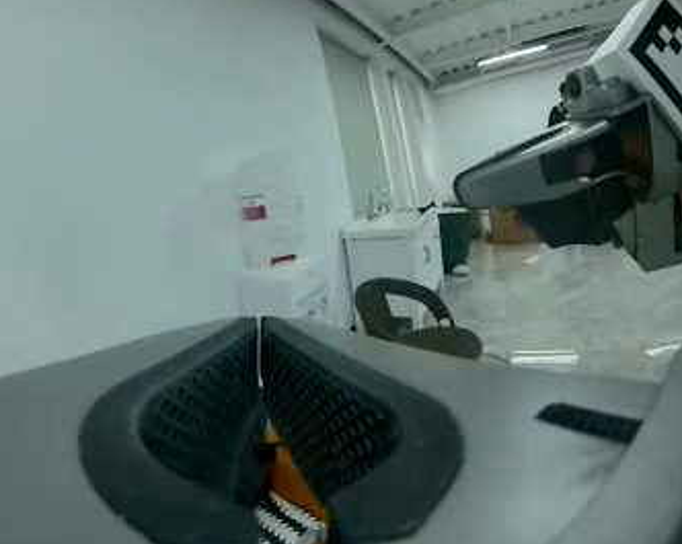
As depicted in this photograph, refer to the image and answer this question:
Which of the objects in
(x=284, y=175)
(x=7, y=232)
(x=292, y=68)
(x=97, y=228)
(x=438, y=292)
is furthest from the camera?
(x=438, y=292)

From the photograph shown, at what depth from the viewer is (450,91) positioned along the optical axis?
5.411m

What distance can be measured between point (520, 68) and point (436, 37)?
1943 millimetres

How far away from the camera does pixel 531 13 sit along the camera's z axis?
3.593m

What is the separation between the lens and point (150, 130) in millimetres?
974

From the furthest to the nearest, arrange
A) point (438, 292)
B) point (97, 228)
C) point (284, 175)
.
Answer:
point (438, 292), point (284, 175), point (97, 228)

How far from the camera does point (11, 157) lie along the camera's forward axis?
0.557m

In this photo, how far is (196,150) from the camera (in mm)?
1178

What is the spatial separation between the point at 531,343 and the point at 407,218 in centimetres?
129.6

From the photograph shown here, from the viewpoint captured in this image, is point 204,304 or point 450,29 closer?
point 204,304

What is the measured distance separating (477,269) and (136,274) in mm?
3424

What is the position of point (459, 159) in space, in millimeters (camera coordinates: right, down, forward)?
(2305, -1991, 5682)

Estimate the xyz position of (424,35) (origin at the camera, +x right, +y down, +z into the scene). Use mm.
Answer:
(1496, -3458, 3950)

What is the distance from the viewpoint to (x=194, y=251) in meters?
1.212

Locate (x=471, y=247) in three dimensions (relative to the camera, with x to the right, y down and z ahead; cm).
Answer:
(182.3, -27.7, 446.2)

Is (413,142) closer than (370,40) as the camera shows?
No

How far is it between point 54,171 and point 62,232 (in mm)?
207

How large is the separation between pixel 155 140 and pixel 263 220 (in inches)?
22.14

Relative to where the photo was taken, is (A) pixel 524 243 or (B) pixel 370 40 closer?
(B) pixel 370 40

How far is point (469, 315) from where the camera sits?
104.08 inches

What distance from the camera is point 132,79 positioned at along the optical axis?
862mm

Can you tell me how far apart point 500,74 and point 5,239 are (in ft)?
22.664

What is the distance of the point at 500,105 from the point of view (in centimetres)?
517.7
